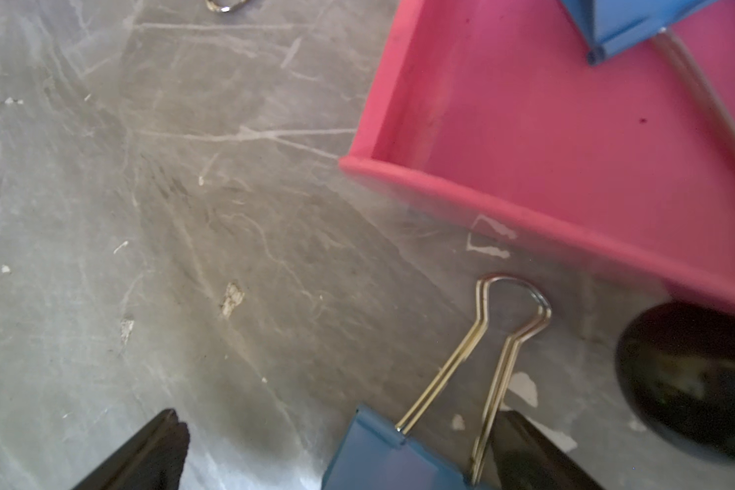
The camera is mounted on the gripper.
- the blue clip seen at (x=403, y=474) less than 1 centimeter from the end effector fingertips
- nope
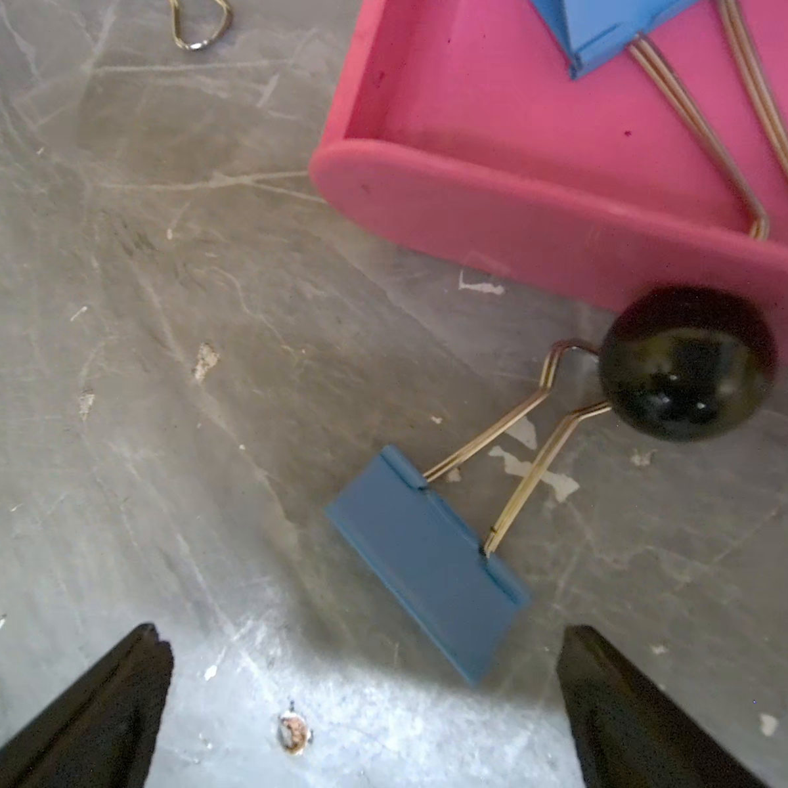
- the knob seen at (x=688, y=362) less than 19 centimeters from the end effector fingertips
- yep
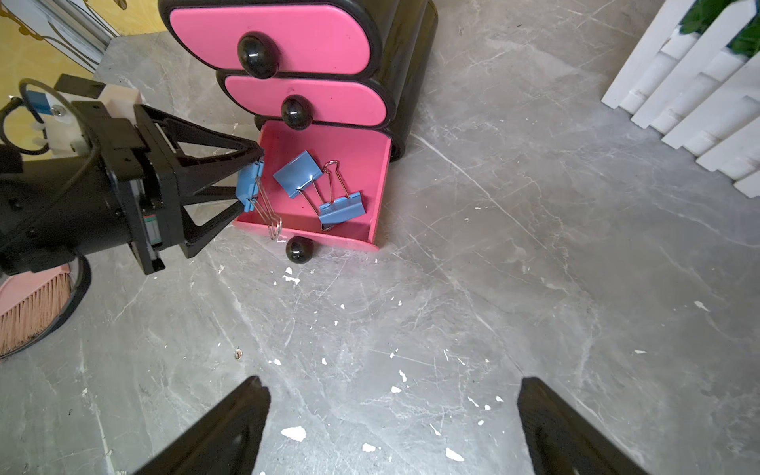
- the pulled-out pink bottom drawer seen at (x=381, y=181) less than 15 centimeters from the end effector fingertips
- nope
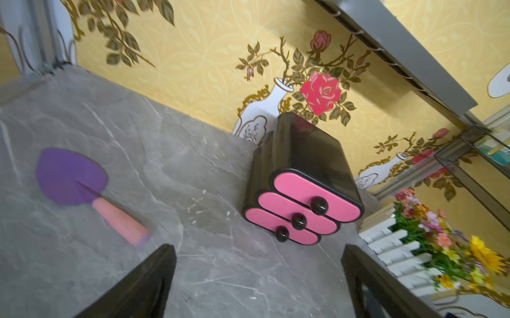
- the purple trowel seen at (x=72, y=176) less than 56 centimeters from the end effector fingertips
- yep
